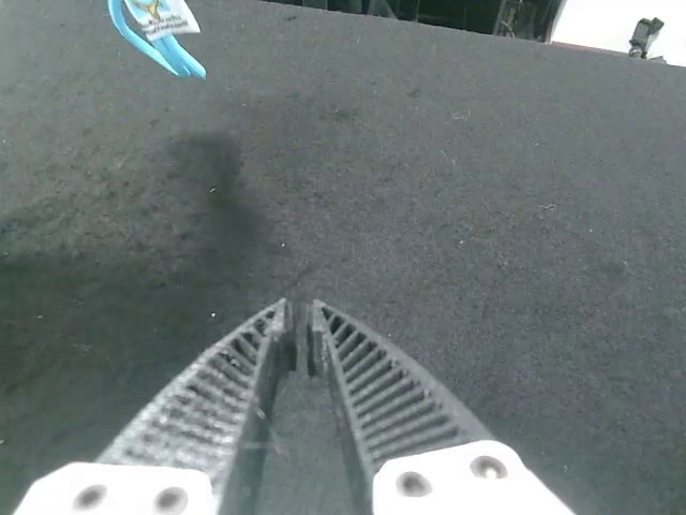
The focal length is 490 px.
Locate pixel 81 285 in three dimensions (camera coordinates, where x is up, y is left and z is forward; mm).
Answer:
(-16, 125, 239)

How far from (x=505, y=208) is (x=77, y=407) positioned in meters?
0.228

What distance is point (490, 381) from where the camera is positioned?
210 mm

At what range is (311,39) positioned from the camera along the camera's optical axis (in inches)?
14.73

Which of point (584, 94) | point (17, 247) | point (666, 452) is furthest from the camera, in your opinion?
point (584, 94)

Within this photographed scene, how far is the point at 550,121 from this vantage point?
31.3 centimetres

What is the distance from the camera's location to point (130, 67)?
35.1 cm

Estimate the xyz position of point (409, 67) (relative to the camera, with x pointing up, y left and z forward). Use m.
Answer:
(0.134, -0.053, 0.351)

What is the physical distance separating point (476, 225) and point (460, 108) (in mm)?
101

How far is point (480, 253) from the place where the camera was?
25.0 cm

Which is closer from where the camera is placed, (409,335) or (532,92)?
(409,335)

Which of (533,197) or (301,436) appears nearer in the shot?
(301,436)

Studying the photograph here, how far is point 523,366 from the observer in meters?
0.214

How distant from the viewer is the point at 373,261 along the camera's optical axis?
24.7cm

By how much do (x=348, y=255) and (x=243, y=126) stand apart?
12.3cm

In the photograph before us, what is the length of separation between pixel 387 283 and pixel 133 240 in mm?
135

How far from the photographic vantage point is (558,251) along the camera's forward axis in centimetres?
25.1

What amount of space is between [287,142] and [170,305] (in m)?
0.126

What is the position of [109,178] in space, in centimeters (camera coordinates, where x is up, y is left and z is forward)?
(4.3, 13.2, 28.3)

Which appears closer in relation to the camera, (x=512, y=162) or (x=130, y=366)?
(x=130, y=366)

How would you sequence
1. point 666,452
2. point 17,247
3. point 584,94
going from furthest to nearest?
point 584,94 → point 17,247 → point 666,452

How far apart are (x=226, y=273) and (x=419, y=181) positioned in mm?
121

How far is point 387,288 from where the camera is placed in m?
0.237
